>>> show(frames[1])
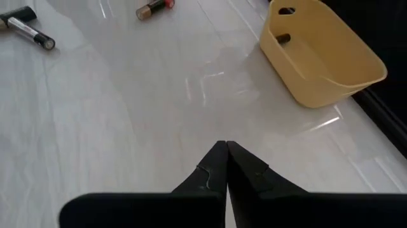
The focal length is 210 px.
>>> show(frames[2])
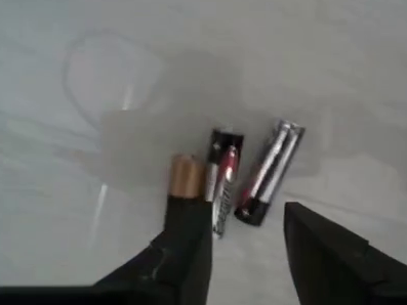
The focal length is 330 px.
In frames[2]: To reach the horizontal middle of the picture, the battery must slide left.
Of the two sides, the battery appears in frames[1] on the left.
